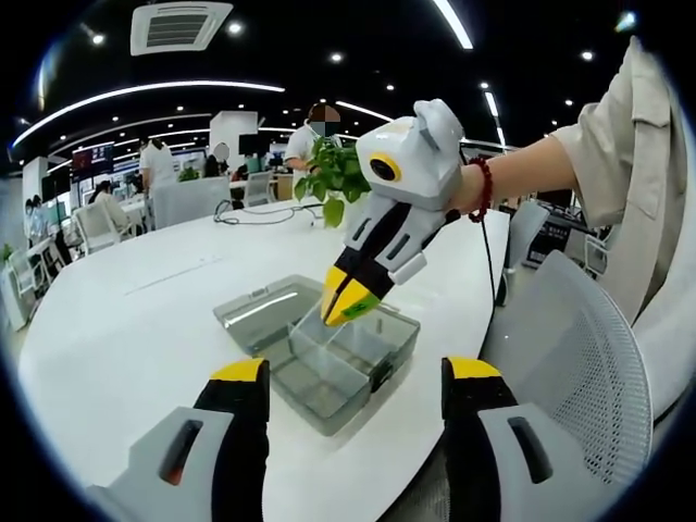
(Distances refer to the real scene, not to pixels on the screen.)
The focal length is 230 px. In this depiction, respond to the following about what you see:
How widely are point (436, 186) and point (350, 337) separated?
0.620 feet

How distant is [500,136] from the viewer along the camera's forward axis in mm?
4284

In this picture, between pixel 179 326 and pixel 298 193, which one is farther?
pixel 298 193

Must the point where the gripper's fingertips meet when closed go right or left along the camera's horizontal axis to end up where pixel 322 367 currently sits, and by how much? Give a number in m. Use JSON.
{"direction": "left", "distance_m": 0.036}

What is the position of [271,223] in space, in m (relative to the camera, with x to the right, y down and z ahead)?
(-0.308, -0.138, 0.814)

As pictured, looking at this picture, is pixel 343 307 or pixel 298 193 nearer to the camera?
pixel 343 307

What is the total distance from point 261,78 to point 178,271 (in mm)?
4771

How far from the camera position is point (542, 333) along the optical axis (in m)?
0.182

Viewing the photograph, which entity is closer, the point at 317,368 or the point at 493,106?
the point at 317,368

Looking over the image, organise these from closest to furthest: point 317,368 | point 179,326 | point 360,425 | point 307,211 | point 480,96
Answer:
1. point 360,425
2. point 317,368
3. point 179,326
4. point 307,211
5. point 480,96

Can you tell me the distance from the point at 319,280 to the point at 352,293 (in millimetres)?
267

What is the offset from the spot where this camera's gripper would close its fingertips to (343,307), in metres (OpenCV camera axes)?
(-0.012, -0.022, 0.064)

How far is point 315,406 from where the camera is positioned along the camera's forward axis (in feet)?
0.634

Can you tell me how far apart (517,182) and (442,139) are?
0.385 feet

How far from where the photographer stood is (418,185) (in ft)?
0.511

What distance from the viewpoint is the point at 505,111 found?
11.799 feet

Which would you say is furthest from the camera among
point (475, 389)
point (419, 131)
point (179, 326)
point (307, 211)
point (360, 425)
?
point (307, 211)

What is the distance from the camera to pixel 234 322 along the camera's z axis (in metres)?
0.263

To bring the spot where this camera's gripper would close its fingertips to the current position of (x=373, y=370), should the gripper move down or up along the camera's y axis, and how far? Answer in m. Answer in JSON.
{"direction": "down", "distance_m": 0.041}

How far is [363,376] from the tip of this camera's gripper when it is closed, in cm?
7.3

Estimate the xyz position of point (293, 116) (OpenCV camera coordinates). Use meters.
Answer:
(-1.602, -3.791, 5.063)

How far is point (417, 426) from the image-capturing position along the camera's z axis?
6.78 inches

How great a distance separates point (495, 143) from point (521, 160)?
6134mm

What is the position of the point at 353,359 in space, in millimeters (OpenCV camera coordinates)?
(0, 118, 257)

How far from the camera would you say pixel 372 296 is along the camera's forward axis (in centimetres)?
17.4

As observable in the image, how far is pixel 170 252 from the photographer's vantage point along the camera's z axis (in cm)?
52.9

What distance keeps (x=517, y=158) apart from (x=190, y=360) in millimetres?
446
